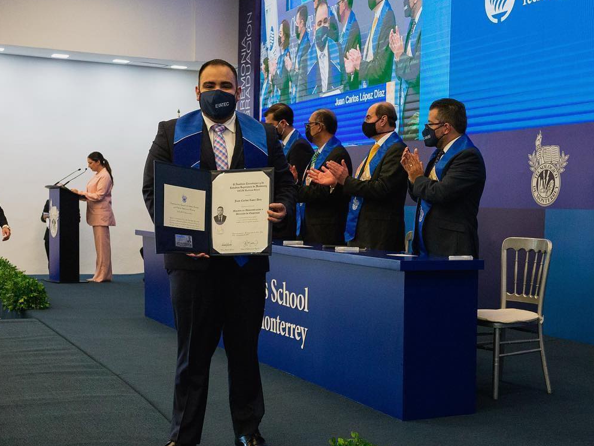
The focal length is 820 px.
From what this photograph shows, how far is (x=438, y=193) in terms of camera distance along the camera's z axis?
14.1 ft

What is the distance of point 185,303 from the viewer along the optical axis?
309 cm

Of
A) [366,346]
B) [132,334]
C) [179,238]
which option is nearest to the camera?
[179,238]

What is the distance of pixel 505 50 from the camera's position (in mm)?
6664

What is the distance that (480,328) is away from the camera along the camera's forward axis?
6430mm

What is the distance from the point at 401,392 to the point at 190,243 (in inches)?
56.4

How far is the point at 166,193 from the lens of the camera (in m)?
2.86

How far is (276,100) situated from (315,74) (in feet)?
3.71

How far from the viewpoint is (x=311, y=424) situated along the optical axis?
3.75m

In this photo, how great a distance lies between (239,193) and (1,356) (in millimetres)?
2973

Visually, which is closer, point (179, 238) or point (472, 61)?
point (179, 238)

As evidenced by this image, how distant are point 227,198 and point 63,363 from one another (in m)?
2.58

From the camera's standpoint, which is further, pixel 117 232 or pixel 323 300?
pixel 117 232

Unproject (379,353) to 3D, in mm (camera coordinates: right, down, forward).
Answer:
(399, 631, 3964)

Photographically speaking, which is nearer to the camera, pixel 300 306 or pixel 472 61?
pixel 300 306

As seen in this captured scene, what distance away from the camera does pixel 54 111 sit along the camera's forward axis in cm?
1149

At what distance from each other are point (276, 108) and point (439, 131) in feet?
6.81

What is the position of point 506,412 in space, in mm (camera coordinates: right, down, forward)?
(1037, 935, 4006)

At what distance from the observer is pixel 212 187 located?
2.98 meters

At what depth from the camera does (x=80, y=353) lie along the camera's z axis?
5.42 meters

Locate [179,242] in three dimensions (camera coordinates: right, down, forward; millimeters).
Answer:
(-407, 68, 2885)

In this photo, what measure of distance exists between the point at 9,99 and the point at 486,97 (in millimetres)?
6970

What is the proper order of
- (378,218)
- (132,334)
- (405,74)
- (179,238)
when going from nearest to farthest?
(179,238) → (378,218) → (132,334) → (405,74)
